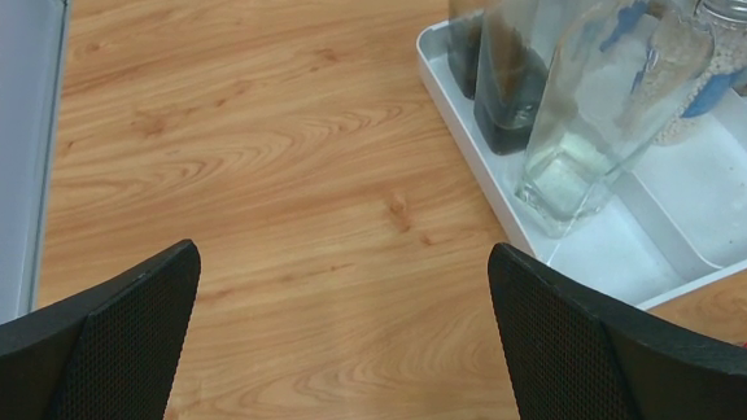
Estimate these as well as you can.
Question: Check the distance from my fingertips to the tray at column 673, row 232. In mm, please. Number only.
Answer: 302

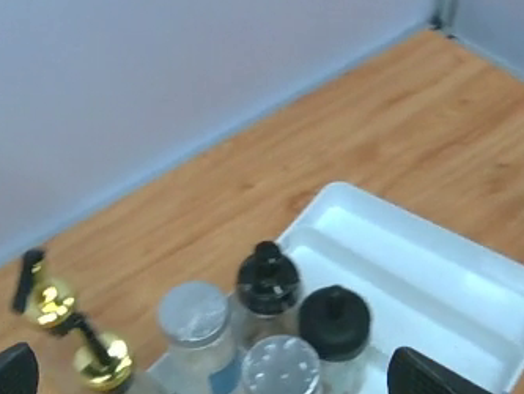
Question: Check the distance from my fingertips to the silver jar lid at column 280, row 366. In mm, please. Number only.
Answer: 311

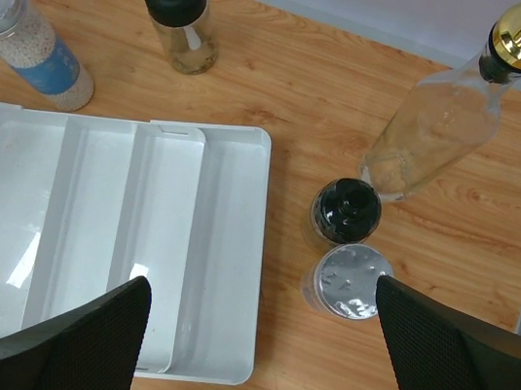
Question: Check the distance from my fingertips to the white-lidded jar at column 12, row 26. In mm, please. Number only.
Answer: 347

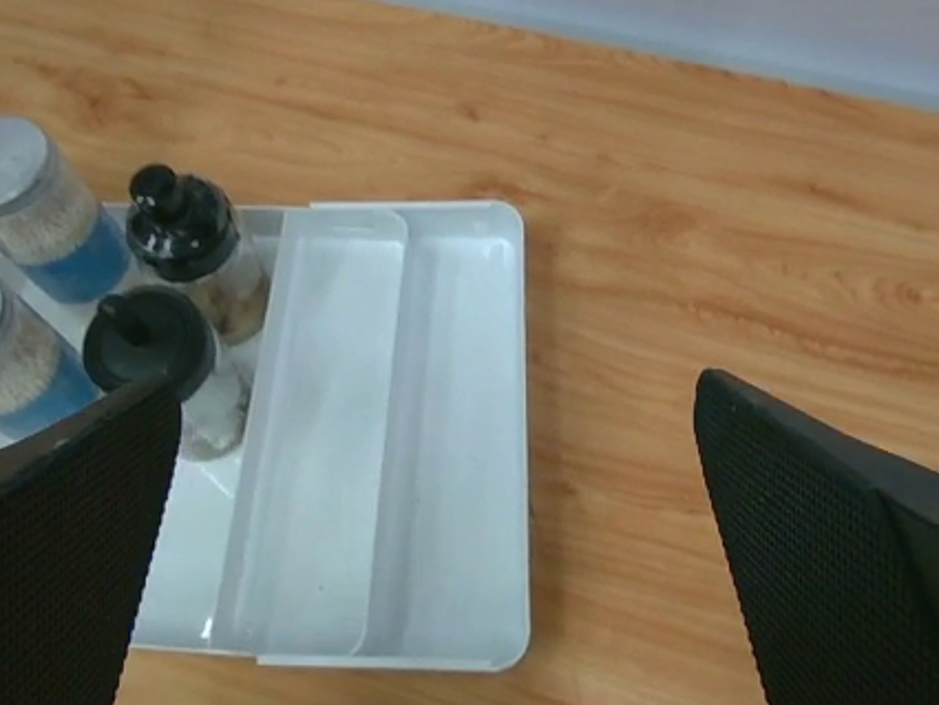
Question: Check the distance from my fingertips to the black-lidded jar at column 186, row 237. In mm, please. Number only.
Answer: 333

